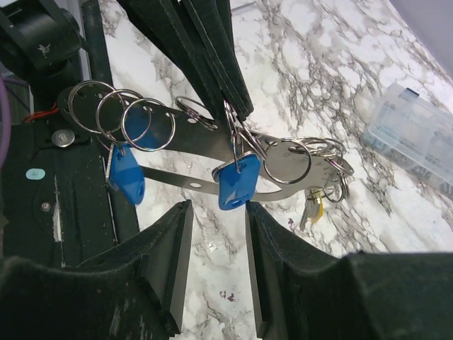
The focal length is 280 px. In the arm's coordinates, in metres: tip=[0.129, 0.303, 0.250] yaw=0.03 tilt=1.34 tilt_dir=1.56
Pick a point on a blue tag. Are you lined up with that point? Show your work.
Blue tag: at (236, 187)
Going straight down, the gripper lands at: (217, 208)
Gap right in the picture: about 0.005 m
Gap up in the picture: about 0.002 m
Picture right, in the arm's axes = (cos(yaw), sin(yaw)) = (cos(0.03), sin(0.03)) = (1.000, 0.030)
Picture up, in the arm's axes = (-sin(yaw), cos(yaw)) = (-0.030, 1.000)
Move = gap right * picture right + gap up * picture up = 0.005 * (1.000, 0.030) + 0.002 * (-0.030, 1.000) = (0.005, 0.002) m
Target = tip + move = (0.129, 0.303) + (0.005, 0.002) = (0.134, 0.305) m
Distance to move = sqrt(0.005^2 + 0.002^2) = 0.005 m
Lined up (within 0.02 m)? 0.005 < 0.02, so yes
